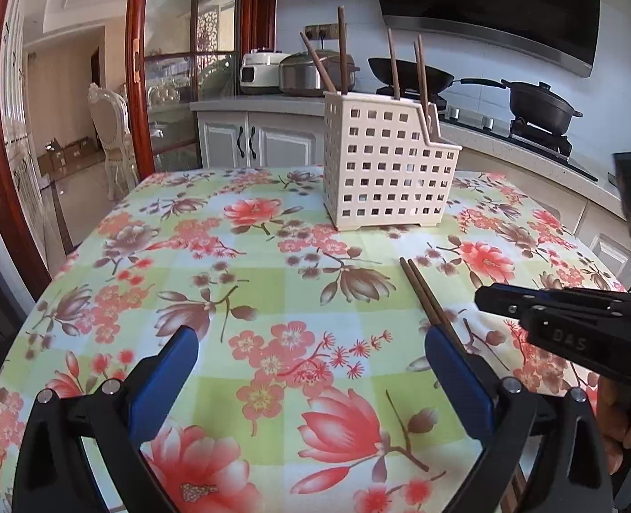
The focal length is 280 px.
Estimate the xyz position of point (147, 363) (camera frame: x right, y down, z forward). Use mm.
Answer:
(-58, 38, 78)

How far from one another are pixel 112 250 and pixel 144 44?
4.101 feet

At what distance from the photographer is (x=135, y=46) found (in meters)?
0.76

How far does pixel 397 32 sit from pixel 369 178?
1162 mm

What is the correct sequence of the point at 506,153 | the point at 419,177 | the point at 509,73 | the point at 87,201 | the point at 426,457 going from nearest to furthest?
1. the point at 426,457
2. the point at 419,177
3. the point at 506,153
4. the point at 509,73
5. the point at 87,201

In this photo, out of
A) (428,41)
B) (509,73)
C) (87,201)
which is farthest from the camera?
(87,201)

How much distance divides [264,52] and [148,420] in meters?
1.43

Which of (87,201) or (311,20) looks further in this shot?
(87,201)

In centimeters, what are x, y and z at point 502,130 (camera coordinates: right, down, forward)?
(59.3, -39.2, 66.3)

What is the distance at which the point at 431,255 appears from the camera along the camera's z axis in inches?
10.98

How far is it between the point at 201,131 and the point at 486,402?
1.38 meters

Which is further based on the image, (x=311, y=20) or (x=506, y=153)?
(x=311, y=20)

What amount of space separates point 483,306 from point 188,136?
60.68 inches

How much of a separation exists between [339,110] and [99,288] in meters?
0.29

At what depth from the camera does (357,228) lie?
1.020 feet

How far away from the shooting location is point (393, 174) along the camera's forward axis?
275mm

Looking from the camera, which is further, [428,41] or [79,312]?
[428,41]

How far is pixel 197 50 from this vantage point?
1070 millimetres

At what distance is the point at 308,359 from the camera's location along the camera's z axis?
0.18 meters

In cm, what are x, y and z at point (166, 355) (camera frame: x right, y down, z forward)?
(-5.3, 3.6, 8.4)

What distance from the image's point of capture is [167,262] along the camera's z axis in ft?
0.83

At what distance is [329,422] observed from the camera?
0.464 feet

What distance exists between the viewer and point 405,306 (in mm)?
218
